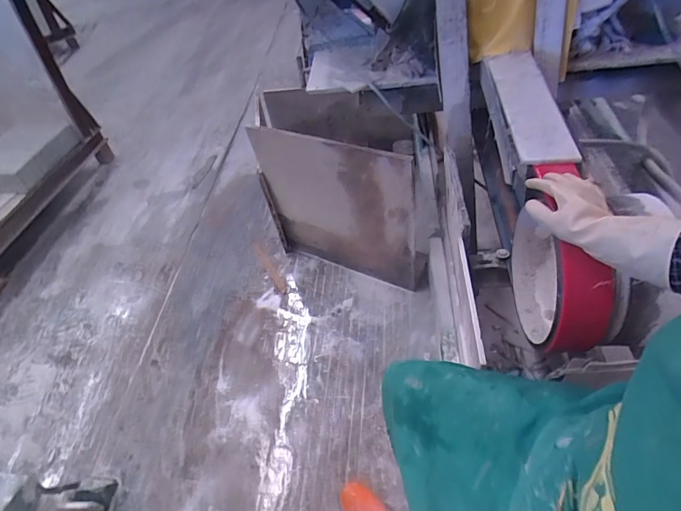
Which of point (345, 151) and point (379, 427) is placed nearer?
point (345, 151)

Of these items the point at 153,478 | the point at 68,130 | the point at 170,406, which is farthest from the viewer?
the point at 68,130

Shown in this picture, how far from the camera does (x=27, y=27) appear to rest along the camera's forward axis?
1.622 meters

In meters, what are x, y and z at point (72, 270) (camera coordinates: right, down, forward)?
(-1.095, 0.061, 1.692)

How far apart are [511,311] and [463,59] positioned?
80.9 centimetres

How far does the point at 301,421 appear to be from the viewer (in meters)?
1.238

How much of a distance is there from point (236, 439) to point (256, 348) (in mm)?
291

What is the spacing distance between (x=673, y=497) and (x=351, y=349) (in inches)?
46.17

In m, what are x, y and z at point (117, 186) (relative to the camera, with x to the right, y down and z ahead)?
(-1.095, -0.336, 2.030)

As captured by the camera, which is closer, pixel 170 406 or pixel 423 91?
pixel 423 91

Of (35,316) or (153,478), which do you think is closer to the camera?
(153,478)

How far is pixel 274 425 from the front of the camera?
48.63 inches

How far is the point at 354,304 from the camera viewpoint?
1.478 meters

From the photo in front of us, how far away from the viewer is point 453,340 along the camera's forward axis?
1.155 meters

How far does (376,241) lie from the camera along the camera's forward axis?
1.391 metres

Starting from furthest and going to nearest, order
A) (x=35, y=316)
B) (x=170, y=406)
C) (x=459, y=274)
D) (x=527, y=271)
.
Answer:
(x=35, y=316), (x=170, y=406), (x=459, y=274), (x=527, y=271)

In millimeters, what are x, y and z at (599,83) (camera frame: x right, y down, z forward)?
(662, -441, 1061)

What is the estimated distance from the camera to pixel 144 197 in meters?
2.003

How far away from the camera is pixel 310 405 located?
1.264m

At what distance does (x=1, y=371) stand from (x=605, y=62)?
6.774 ft

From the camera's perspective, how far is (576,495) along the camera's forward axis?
0.343 metres

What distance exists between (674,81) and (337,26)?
0.911 metres

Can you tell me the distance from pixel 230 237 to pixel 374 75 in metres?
0.973
